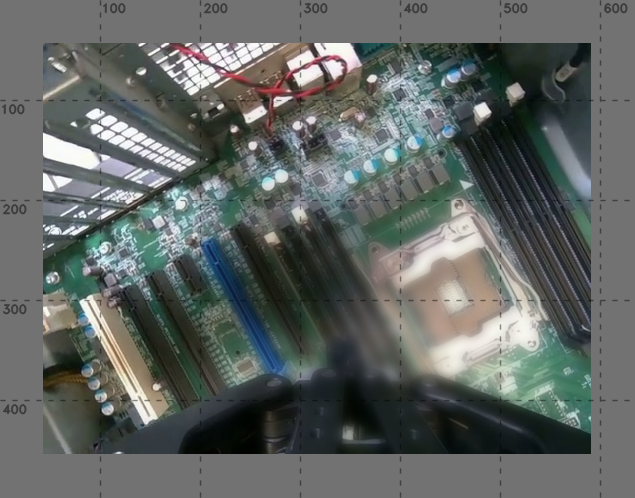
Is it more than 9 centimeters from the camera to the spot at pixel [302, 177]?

yes

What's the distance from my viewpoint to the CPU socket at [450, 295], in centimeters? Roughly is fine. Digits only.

20

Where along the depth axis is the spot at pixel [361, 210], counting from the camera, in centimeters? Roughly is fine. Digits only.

20

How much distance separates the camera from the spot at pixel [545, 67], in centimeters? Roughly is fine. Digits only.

17

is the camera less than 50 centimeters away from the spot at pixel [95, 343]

yes

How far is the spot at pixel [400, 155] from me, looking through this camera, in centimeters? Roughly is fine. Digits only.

20

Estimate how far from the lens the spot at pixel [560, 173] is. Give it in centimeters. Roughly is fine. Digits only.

20

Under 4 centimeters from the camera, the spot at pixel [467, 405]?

no

